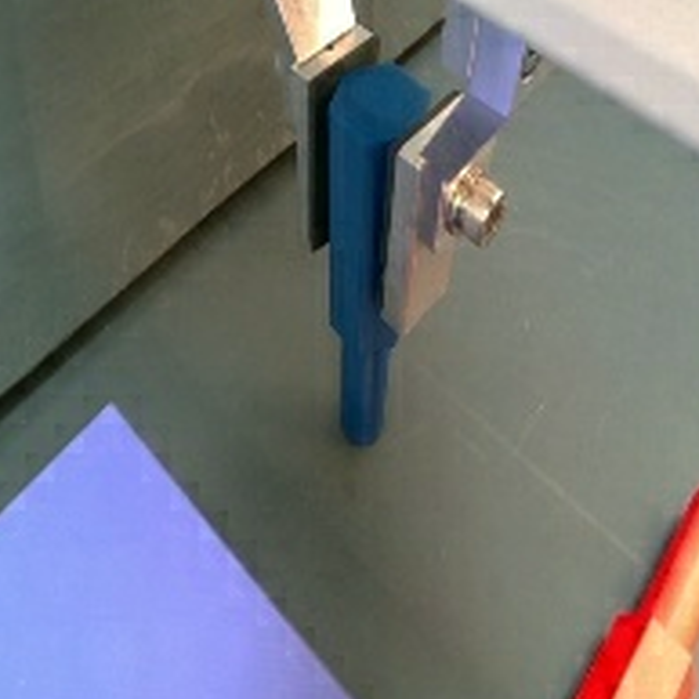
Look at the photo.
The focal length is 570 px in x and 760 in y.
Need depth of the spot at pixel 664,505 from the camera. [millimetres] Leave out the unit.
190

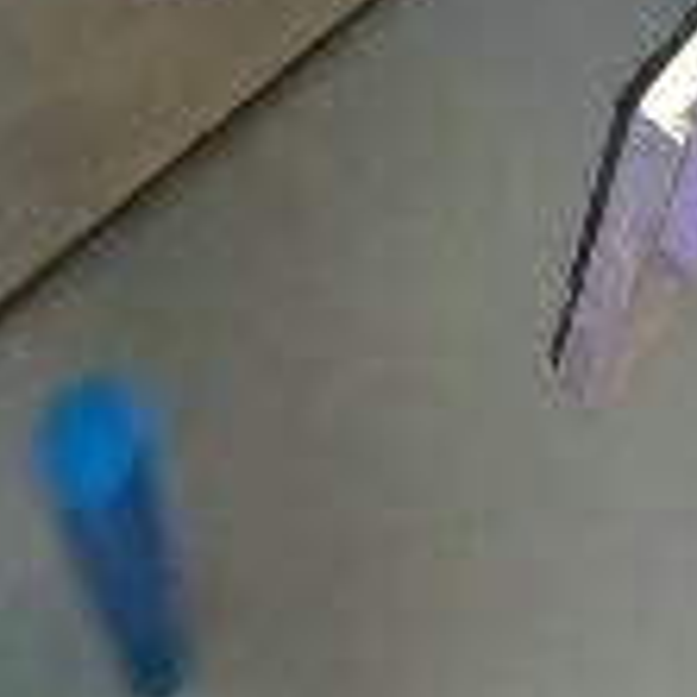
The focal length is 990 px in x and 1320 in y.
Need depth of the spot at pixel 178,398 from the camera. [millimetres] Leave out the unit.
307

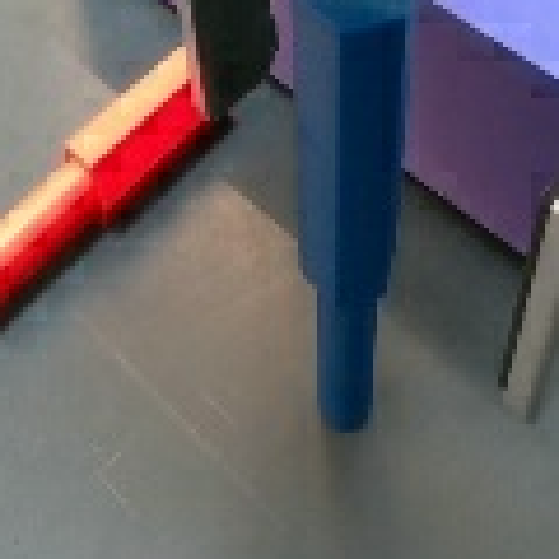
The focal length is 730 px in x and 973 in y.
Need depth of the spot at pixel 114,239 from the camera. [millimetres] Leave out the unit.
235

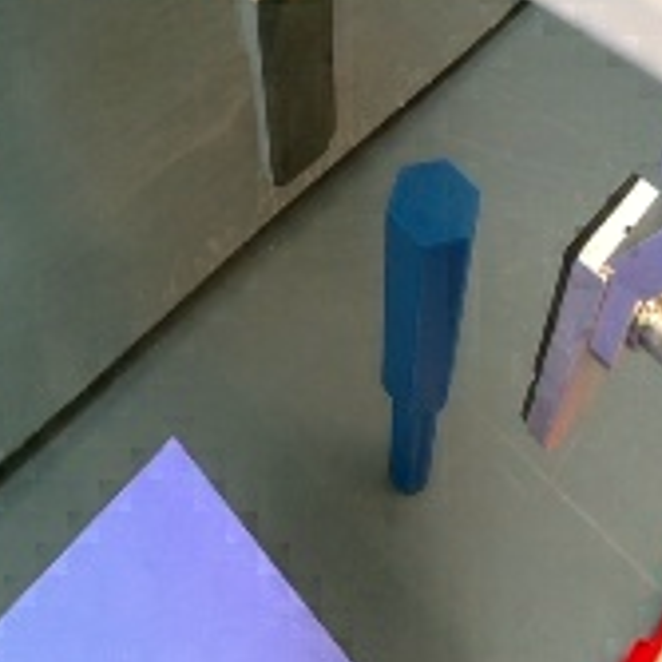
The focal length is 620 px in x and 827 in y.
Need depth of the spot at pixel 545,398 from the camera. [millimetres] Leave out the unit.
122

